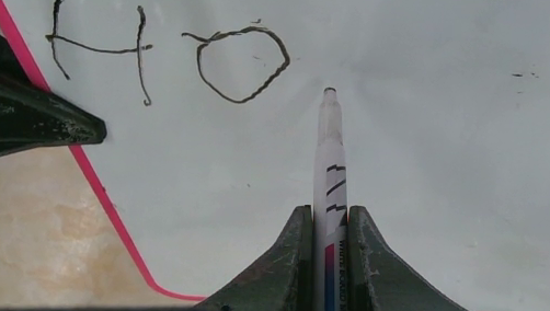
I wonder if the spot at pixel [188, 48] is further away from the camera than the spot at pixel [491, 222]. (Y/N)
=> N
Going by depth from the camera, is the spot at pixel [65, 284] the nearer one relative to the spot at pixel [132, 78]? (Y/N)
=> N
The spot at pixel [164, 268]: less than 60 centimetres from camera? (Y/N)
=> Y
What's the z-distance of the spot at pixel [103, 78] from the camera? No need to be exact.
=> approximately 21 centimetres
Estimate the distance between the camera and the spot at pixel [265, 156]. No need to be exact.
=> approximately 23 centimetres
What's the straight distance from the spot at pixel [132, 78] over to the spot at pixel [491, 222]? No need to be exact.
=> approximately 19 centimetres
